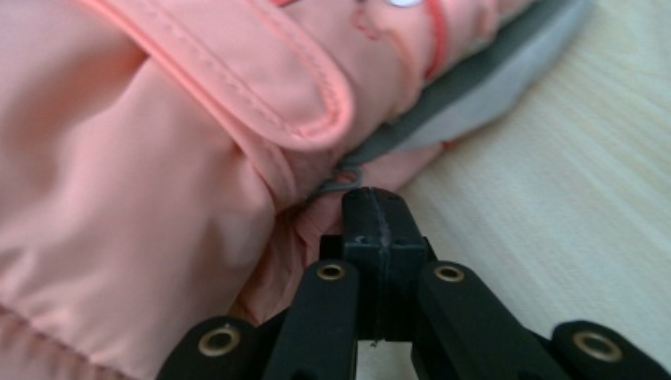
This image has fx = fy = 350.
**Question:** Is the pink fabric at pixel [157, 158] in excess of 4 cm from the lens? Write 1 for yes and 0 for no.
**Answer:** 1

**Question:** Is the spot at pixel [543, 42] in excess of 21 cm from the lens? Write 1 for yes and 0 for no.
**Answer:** 0

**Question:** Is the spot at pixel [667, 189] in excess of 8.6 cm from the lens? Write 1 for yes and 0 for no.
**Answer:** 1

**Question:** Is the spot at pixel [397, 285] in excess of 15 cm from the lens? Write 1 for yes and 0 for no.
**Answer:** 0

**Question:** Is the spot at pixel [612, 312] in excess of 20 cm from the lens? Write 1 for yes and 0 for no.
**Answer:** 0

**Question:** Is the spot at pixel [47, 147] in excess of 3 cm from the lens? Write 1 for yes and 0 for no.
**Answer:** 1

